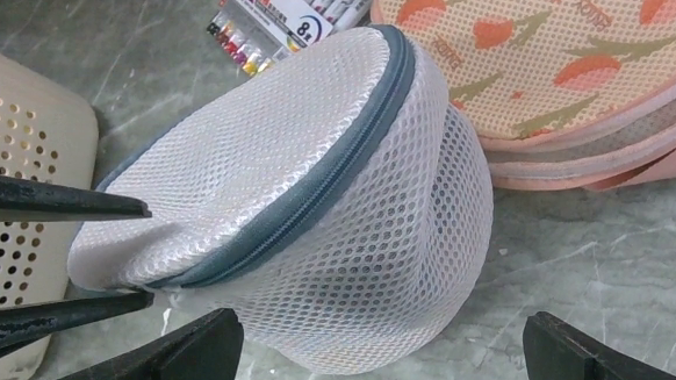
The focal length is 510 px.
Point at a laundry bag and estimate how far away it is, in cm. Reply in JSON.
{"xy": [314, 186], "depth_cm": 14.7}
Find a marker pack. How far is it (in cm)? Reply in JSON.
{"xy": [273, 19], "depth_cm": 32.9}
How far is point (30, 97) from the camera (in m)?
0.331
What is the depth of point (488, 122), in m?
0.253
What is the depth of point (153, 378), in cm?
9.7
